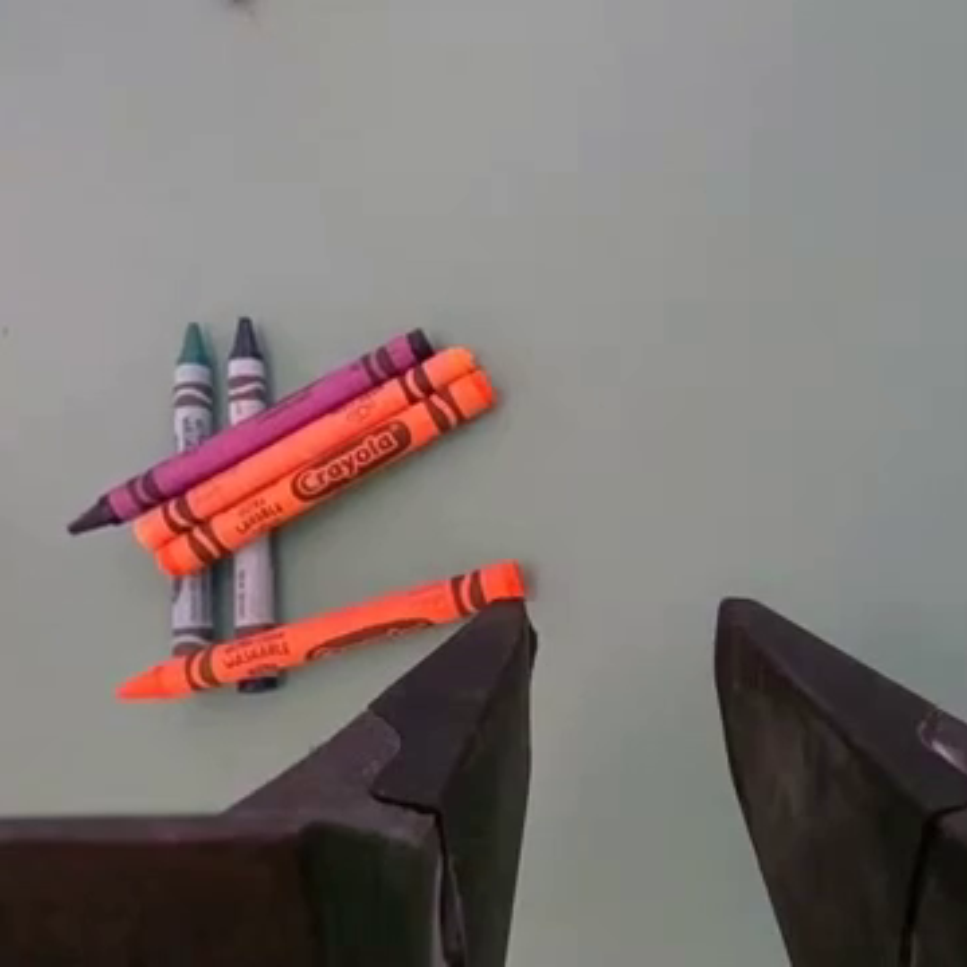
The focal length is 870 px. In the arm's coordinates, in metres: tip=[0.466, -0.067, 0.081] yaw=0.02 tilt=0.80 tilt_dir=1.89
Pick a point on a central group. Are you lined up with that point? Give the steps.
Central group: pixel (280, 471)
Spot straight below the gripper: (695, 715)
Offset right in the image ≈ -0.085 m
Offset up in the image ≈ 0.055 m
Image right, in the arm's axes = (cos(yaw), sin(yaw)) = (cos(0.02), sin(0.02)) = (1.000, 0.020)
Image up, in the arm's axes = (-sin(yaw), cos(yaw)) = (-0.020, 1.000)
Move = offset right × image right + offset up × image up = -0.085 × (1.000, 0.020) + 0.055 × (-0.020, 1.000) = (-0.086, 0.053) m
Goal = tip + move = (0.466, -0.067) + (-0.086, 0.053) = (0.380, -0.014) m
Length of the move = √((-0.086)² + 0.053²) = 0.101 m
Lined up (within 0.02 m)? 0.101 ≥ 0.02, so no
